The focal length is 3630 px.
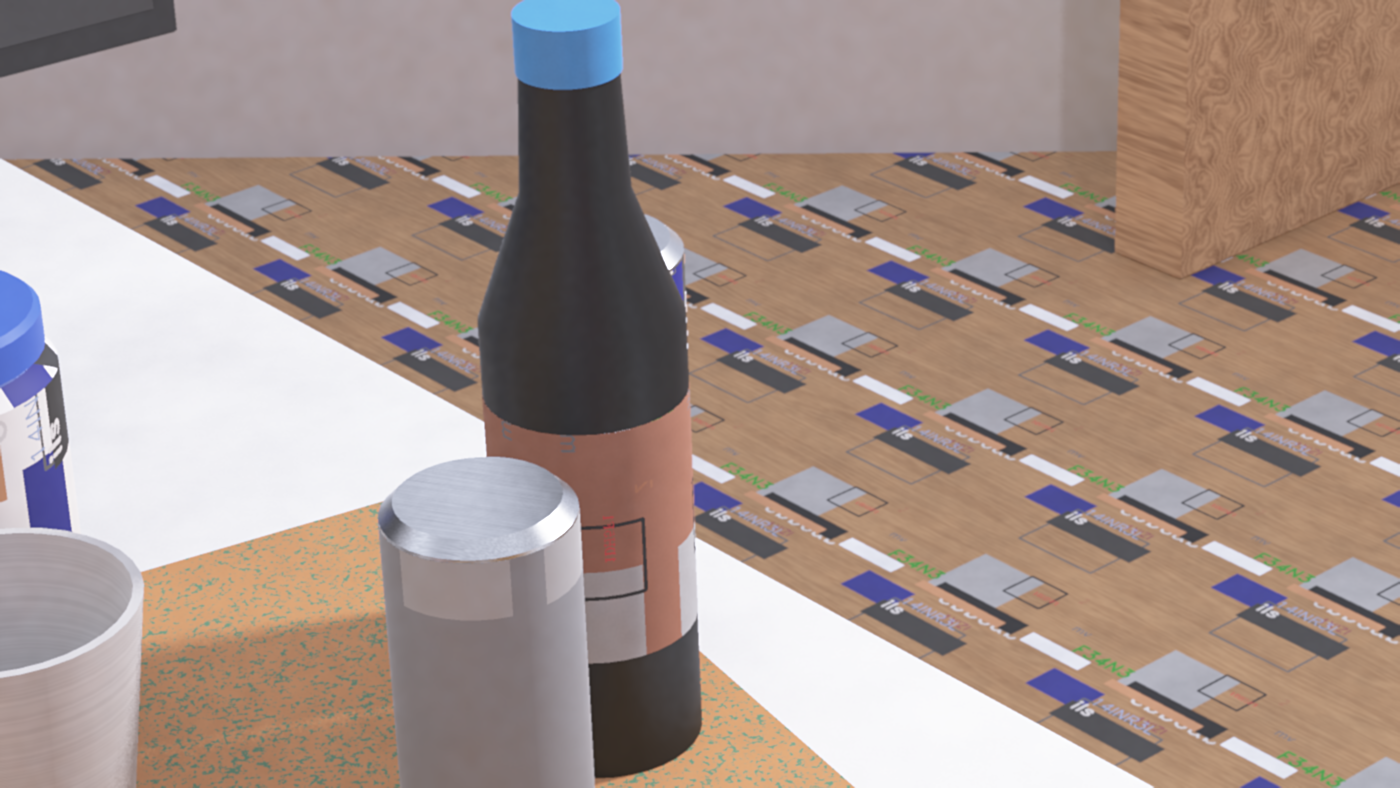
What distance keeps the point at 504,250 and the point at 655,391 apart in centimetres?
5.8

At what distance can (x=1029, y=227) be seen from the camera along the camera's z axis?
3.648 m

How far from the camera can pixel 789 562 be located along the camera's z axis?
306.3cm

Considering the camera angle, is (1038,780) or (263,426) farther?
(263,426)

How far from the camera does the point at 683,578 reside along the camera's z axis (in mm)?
1062

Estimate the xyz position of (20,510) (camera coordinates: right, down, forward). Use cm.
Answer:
(-19.5, 3.4, 104.3)

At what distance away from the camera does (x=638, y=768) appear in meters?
1.076

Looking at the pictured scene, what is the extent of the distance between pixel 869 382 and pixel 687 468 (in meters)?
2.309

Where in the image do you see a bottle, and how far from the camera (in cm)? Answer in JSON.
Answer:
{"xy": [599, 380], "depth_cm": 101.5}

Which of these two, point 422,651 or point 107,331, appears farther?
point 107,331

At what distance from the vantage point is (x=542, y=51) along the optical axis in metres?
0.987

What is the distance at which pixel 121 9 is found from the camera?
1.360 metres

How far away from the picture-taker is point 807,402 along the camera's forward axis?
10.904 feet

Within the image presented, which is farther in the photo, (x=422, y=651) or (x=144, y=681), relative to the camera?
(x=144, y=681)

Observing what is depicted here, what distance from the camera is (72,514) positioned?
3.509ft

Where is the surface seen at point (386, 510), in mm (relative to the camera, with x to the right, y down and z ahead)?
(-82, 31, 951)

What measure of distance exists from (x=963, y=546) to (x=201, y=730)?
2007 mm

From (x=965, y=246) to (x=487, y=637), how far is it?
269.9 centimetres
